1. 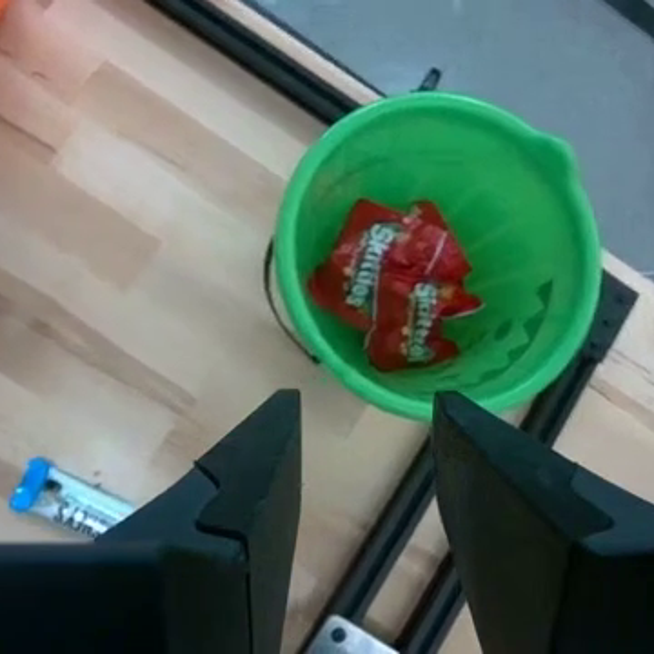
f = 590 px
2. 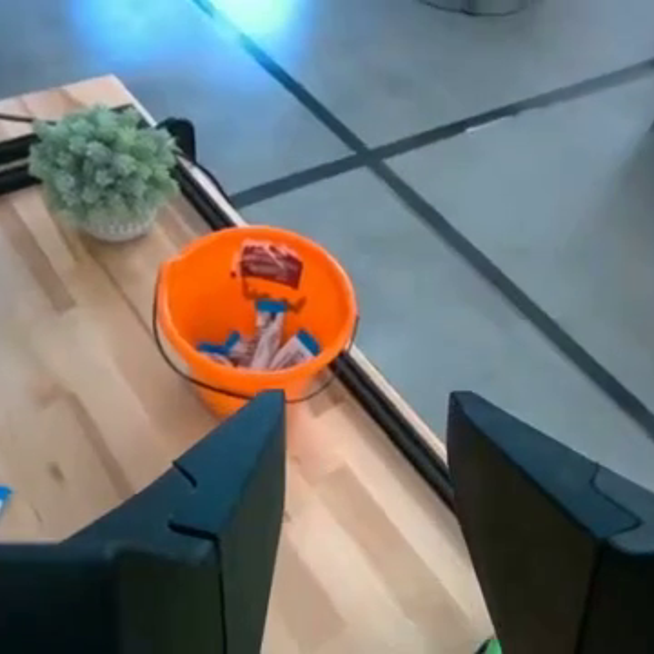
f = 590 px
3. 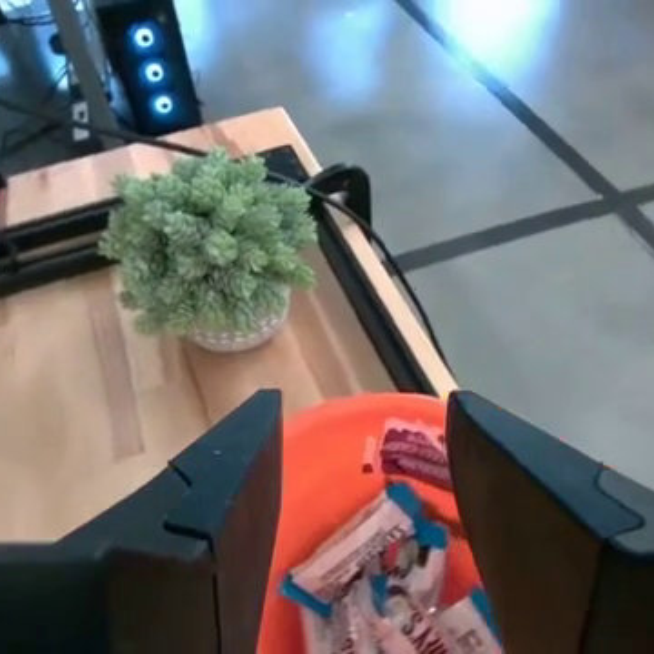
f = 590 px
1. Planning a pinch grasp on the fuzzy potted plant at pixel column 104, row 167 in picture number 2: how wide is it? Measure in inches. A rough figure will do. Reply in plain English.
The physical width of the fuzzy potted plant at pixel column 104, row 167 in picture number 2 comes out to 6 inches.
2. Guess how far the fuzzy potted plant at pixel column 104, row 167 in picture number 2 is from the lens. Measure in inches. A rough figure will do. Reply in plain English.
The fuzzy potted plant at pixel column 104, row 167 in picture number 2 sits 24 inches from the camera.
